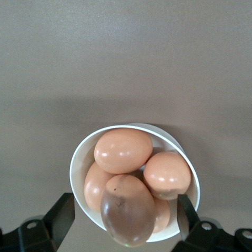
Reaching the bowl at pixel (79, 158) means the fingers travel 4.8 cm to the left, 2.6 cm up and 3.4 cm forward.
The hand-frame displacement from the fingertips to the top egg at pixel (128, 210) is 0.1 cm to the right, 0.0 cm down and 1.5 cm back.
